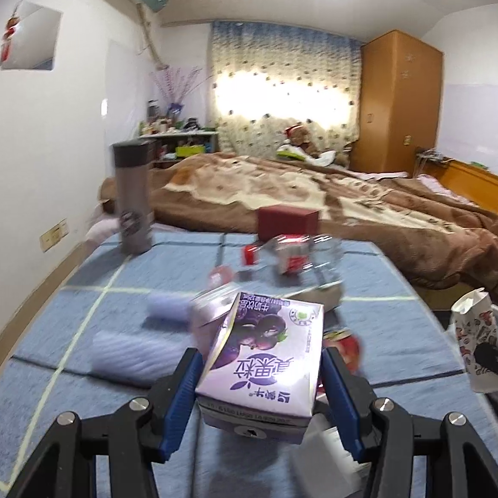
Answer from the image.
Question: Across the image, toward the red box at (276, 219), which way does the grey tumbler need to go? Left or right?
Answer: right

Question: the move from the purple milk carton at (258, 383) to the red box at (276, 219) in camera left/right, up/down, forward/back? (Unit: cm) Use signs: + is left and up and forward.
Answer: -3, 16, 36

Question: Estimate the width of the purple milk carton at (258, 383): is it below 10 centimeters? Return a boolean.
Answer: True

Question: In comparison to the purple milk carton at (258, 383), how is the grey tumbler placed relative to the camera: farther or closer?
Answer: farther

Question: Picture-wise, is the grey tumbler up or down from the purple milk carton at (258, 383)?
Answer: up

